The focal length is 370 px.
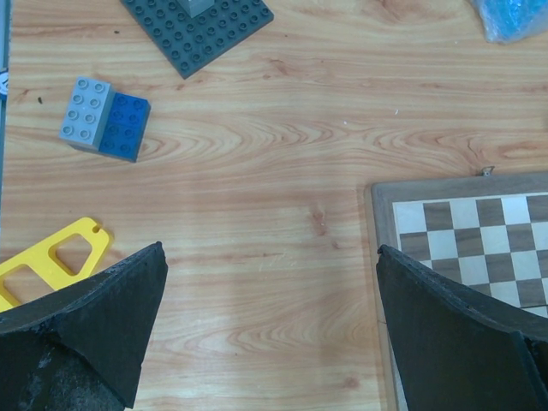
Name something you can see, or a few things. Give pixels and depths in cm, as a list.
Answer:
- bare table [265, 171]: 40.2 cm
- dark studded plate [196, 26]: 40.8 cm

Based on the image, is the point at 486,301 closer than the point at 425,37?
Yes

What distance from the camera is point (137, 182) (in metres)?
0.385

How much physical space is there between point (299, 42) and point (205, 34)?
10.8 centimetres

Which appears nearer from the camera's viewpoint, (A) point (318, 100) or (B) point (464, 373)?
(B) point (464, 373)

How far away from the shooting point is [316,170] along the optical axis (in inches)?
16.08

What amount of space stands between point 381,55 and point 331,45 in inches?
2.40

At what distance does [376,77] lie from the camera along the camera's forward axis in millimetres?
435

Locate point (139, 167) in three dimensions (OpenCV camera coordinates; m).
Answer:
(-0.140, -0.040, 0.387)

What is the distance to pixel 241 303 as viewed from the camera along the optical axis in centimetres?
37.7

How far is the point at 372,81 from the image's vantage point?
43.3 centimetres

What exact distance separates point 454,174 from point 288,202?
0.198m

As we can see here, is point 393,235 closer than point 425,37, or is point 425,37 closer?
point 393,235

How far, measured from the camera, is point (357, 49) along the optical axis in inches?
17.24

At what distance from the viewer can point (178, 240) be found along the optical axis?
0.380 meters

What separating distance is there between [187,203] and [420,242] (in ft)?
0.806

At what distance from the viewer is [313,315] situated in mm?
384

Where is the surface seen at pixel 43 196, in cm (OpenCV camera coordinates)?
(-23.3, -0.9, 37.2)
